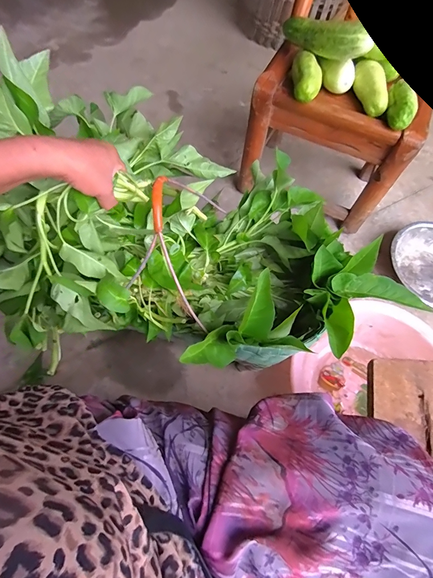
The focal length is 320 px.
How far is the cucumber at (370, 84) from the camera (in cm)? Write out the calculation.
Edge pixels: (365, 59), (374, 117)
Real size ~ 12.8 cm
Apparent size = sqrt((374 - 365)**2 + (117 - 59)**2) = 59 px
Depth = focal length * real size / apparent size = 320 * 12.8 / 59 = 69.4 cm
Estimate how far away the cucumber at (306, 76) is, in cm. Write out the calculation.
Edge pixels: (306, 50), (306, 103)
Real size ~ 11.3 cm
Apparent size = 103 - 50 = 53 px
Depth = focal length * real size / apparent size = 320 * 11.3 / 53 = 68.2 cm
